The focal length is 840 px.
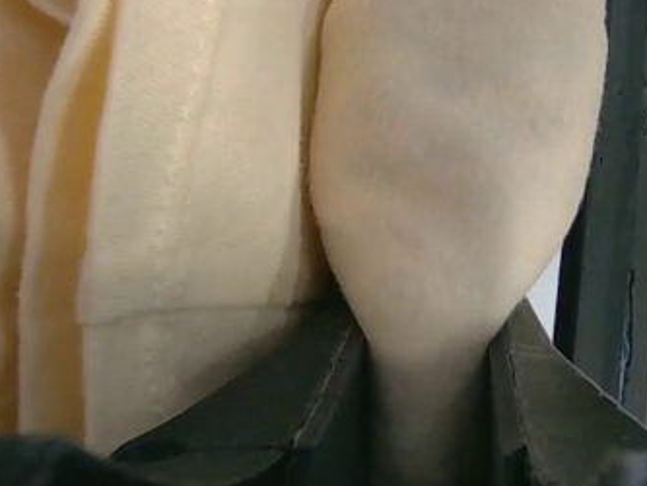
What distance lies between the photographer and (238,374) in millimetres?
103

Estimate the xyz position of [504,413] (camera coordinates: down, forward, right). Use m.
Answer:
(0.018, 0.086, 0.019)

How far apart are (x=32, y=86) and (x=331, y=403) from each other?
43 mm

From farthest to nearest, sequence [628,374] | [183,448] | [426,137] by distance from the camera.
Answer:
[628,374], [426,137], [183,448]

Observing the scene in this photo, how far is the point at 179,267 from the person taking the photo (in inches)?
3.57

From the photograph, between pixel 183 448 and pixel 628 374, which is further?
pixel 628 374

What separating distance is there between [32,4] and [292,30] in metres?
0.032

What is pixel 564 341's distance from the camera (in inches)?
11.53

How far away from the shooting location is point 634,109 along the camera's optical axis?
1.155 ft

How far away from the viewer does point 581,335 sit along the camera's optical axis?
0.297 meters

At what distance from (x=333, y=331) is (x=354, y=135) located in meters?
0.026

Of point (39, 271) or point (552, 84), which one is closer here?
point (39, 271)

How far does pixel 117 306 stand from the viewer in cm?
8.5

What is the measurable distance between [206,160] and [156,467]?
3.4cm

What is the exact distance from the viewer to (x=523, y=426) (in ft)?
0.262

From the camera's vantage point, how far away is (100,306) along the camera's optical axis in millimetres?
84

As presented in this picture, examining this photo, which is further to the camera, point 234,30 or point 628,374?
point 628,374

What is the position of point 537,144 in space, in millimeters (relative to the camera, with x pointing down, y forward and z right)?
(-13, 111, 29)

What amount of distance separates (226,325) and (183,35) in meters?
0.033

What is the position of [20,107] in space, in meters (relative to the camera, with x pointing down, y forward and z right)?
(-0.013, 0.084, -0.028)

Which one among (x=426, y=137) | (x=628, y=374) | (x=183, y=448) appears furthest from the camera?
(x=628, y=374)

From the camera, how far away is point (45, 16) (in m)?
0.085
